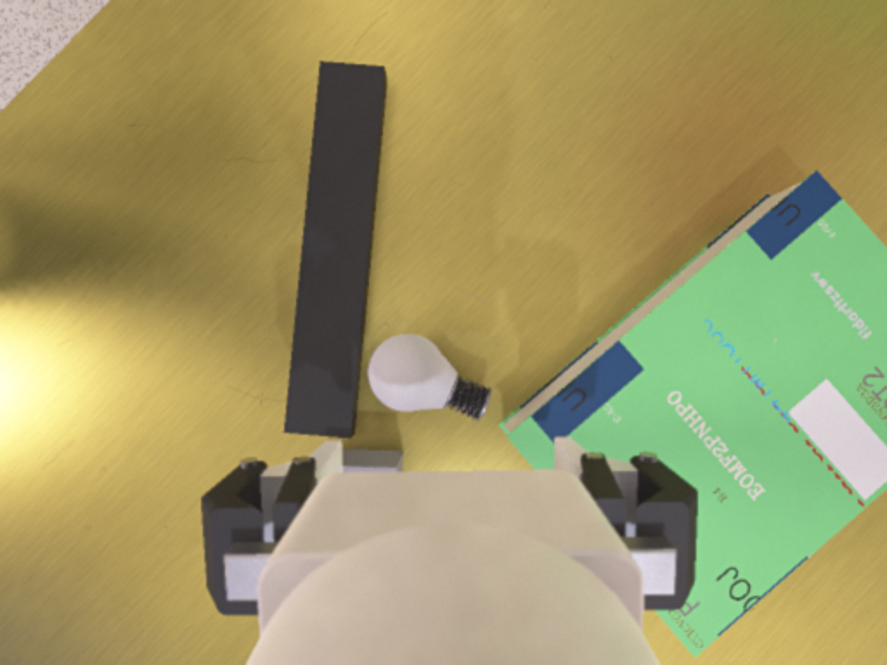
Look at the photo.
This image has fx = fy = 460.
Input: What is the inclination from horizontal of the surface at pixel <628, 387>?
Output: ~0 degrees
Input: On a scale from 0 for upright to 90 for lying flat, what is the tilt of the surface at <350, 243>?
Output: ~90 degrees
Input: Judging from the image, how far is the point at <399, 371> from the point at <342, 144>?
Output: ~112 mm
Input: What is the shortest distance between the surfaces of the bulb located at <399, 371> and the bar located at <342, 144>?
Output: ~8 mm
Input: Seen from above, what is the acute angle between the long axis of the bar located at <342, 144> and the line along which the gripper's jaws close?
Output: ~84 degrees
